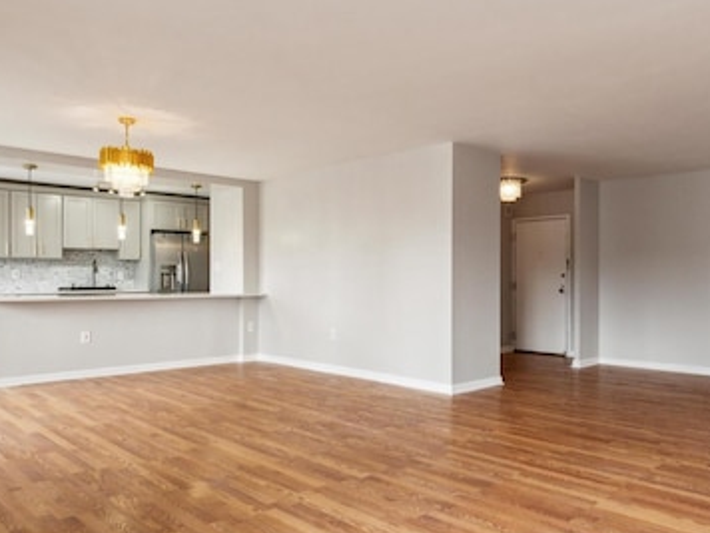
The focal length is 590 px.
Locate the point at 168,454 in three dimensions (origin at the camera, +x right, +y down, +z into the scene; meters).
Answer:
(-1.13, 1.17, 3.86)

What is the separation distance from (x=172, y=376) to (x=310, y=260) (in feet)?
6.58

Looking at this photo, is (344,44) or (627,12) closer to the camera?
(627,12)

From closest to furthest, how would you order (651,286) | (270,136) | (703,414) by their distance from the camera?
(703,414)
(270,136)
(651,286)

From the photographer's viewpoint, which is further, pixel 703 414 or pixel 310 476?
pixel 703 414

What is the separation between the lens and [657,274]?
6.86 m

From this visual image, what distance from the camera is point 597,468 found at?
3250 mm

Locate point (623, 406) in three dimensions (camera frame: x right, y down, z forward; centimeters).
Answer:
(233, 121, 485)

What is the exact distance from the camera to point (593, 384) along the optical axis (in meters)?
5.90

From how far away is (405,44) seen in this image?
3181 millimetres

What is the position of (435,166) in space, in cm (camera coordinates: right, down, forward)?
(79, -95, 564)

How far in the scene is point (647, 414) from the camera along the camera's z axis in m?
4.53

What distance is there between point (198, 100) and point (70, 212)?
538 cm

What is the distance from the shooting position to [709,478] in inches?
118

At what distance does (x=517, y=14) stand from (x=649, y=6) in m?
0.60

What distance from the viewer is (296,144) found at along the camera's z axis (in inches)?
228

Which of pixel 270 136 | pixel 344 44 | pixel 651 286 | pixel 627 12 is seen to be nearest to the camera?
pixel 627 12

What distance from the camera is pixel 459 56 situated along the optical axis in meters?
3.31

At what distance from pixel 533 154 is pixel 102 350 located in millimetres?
5210

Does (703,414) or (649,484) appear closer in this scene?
(649,484)

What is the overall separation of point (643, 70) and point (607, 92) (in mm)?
436

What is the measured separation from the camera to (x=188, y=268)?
9.81m

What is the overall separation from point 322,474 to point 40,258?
7.09m
